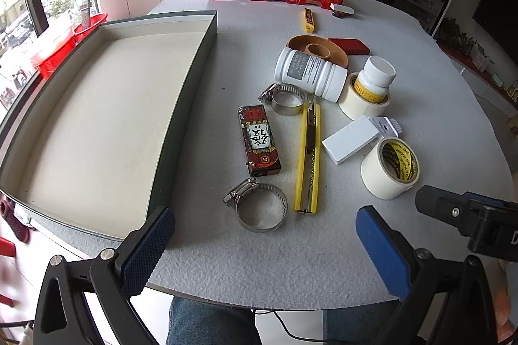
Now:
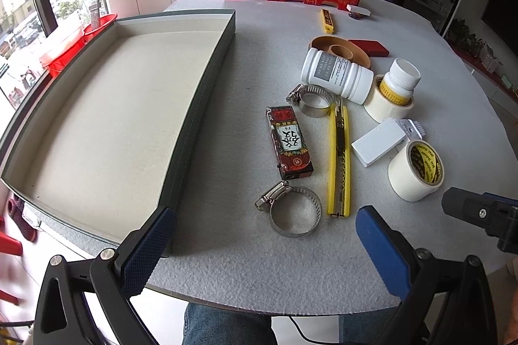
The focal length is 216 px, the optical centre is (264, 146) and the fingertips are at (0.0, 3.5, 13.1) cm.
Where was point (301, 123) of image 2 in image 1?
[272, 122]
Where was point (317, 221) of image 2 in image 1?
[283, 217]
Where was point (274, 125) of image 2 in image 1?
[244, 124]
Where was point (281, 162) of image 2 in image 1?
[249, 159]
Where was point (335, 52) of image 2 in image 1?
[312, 51]
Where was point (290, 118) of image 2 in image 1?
[261, 117]
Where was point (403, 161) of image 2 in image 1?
[375, 158]
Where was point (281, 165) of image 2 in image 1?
[249, 163]
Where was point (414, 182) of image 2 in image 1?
[387, 180]
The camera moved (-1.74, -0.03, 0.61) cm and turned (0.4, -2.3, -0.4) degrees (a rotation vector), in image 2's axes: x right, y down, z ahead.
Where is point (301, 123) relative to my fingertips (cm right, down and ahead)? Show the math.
In image 1: (272, 122)
Lens distortion: small
Corrected for the turn = (272, 122) rotated by (-0.4, 2.3, 0.4) degrees = (281, 124)
Disparity in x = 281 - 301 = -20 px
Pixels from centre = 281 - 264 = 17 px
Depth = (focal length · move right - pixels from centre · move ahead) / disparity = (216 · (-1.74) - 17 · 0.61) / (-20) = (-375.84 - 10.37) / (-20) = -386.21 / (-20) = 19.3 cm
Right of the camera = (x - centre x) · depth / focal length = (301 - 264) · 19.3 / 216 = 3.3 cm
Down from the camera = (y - centre y) · depth / focal length = (123 - 146) · 19.3 / 216 = -2.1 cm
Offset = (right, down, depth) - fingertips = (3.3, -2.1, 19.3) - (0.0, 3.5, 13.1) = (3.3, -5.6, 6.2) cm
If I closed now, would that point be between the fingertips? no
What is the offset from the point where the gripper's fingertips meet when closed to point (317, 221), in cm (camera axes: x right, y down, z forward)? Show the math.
In image 1: (283, 217)
Lens distortion: too large to triangulate
Depth by eye ≈ 13.6 cm
Right of the camera ≈ 3.6 cm
Down from the camera ≈ 5.1 cm
Offset = (right, down, depth) - fingertips = (3.6, 5.1, 13.6) - (0.0, 3.5, 13.1) = (3.6, 1.6, 0.5) cm
If I closed now, would that point be between the fingertips? maybe
